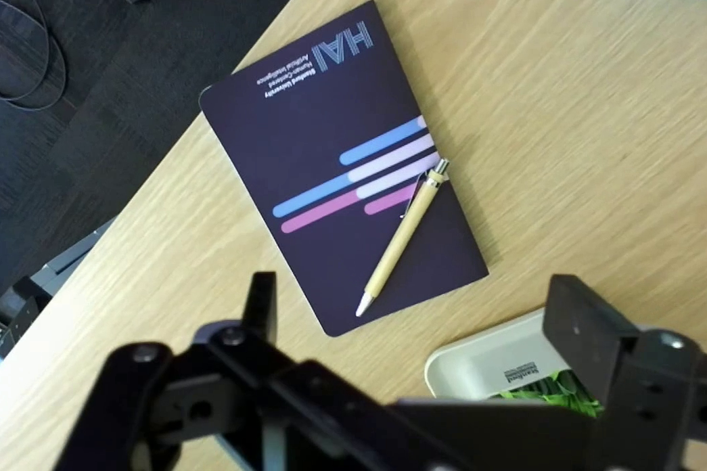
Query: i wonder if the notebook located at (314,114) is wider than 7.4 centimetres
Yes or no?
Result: Yes
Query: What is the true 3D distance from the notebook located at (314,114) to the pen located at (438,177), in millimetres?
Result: It's about 96 millimetres.
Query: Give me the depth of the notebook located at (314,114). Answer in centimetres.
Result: The depth is 34 centimetres.
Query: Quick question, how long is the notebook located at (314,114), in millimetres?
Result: About 213 millimetres, I think.
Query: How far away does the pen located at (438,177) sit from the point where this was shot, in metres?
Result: Depth: 0.34 metres.
